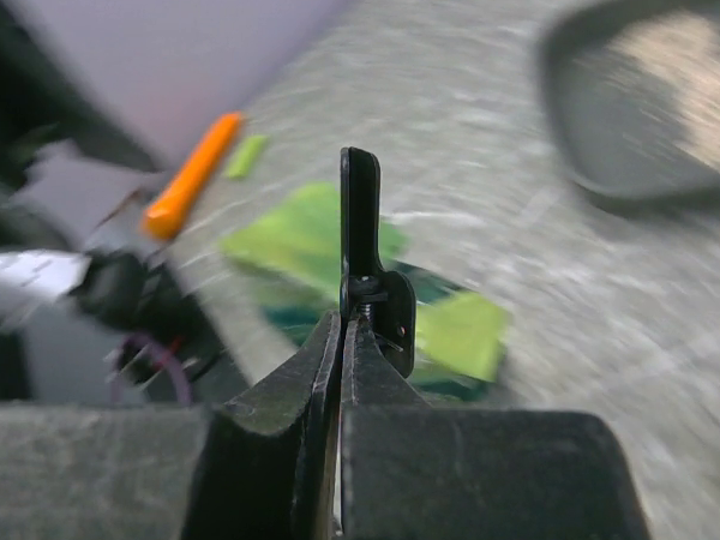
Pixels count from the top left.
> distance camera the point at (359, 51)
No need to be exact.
728 millimeters
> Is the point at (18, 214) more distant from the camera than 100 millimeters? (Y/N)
Y
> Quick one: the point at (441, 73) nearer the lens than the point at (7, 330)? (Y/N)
Y
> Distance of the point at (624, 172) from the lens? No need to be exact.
467 millimeters
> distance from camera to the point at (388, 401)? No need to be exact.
80 millimeters
